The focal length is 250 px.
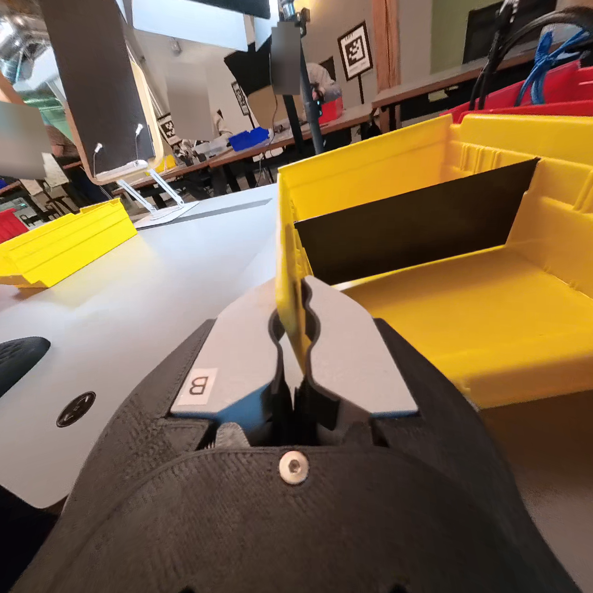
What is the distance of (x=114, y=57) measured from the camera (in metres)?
0.619

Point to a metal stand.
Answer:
(160, 212)

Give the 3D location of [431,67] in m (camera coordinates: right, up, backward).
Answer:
(1.953, 3.299, -3.589)

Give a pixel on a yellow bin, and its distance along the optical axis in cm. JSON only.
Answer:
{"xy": [353, 173], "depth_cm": 31.6}

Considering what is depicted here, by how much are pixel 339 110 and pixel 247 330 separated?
214.8cm

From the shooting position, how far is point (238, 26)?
1.829ft

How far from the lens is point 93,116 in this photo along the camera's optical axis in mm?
701

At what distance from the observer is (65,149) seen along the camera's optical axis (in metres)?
3.017

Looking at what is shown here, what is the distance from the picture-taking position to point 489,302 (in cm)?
19.3

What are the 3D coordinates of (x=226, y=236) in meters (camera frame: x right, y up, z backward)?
(-0.139, 0.120, -0.498)

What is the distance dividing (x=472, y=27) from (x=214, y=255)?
8.142ft

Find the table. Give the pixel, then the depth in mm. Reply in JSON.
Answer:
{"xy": [144, 304], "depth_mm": 367}

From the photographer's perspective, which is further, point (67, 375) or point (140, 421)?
point (67, 375)

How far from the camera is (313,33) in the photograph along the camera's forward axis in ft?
10.806

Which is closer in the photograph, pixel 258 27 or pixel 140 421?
pixel 140 421

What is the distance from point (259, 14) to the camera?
432mm

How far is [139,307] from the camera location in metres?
0.366

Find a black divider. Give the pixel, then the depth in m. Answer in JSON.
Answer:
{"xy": [401, 231], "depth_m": 0.222}

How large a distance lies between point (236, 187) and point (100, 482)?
2.546 m

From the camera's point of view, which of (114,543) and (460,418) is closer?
(114,543)

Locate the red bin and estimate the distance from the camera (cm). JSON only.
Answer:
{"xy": [545, 86], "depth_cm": 33.4}

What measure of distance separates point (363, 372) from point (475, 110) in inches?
15.60
